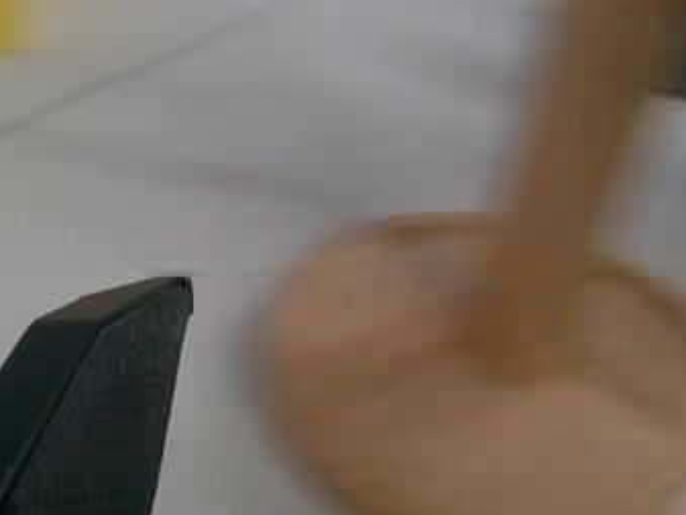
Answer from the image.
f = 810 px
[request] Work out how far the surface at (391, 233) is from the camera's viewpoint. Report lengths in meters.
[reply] 0.241 meters
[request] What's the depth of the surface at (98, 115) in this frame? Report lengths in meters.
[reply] 0.302 meters
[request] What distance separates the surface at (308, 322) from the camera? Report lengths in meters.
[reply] 0.206 meters
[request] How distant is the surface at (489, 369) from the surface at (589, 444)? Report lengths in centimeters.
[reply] 2.9 centimeters
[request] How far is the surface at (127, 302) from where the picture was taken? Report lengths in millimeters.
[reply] 86 millimeters
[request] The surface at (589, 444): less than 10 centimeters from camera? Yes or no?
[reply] No
